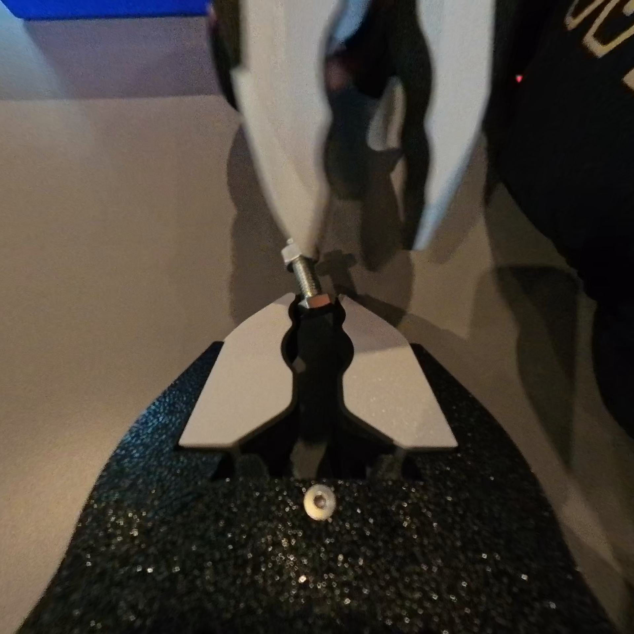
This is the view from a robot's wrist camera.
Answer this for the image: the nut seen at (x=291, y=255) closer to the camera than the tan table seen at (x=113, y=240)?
Yes
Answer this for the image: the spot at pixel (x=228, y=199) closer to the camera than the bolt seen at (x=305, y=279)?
No
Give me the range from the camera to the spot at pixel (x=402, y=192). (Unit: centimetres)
~16.9 cm
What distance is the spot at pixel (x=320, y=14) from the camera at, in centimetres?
~7.2 cm
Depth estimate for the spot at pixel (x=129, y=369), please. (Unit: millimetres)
~136 mm
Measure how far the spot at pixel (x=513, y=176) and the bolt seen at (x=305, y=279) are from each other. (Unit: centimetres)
~14.6 cm
